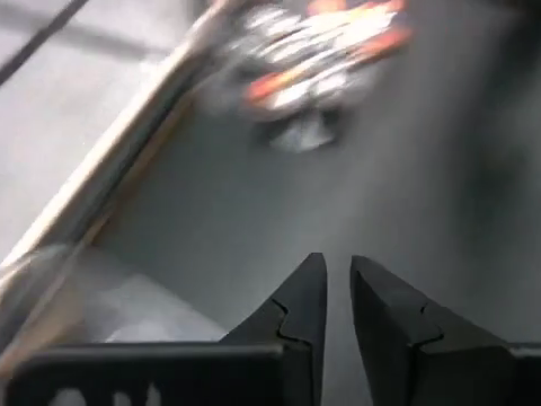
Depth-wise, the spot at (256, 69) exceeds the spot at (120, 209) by 5.0 centimeters.
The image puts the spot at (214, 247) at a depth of 29.1 centimeters.
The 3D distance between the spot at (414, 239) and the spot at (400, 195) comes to 4.2 centimeters.
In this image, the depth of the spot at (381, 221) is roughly 29.4 centimeters.
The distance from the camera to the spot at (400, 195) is 30.5 centimeters.
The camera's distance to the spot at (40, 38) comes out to 172.1 centimeters.
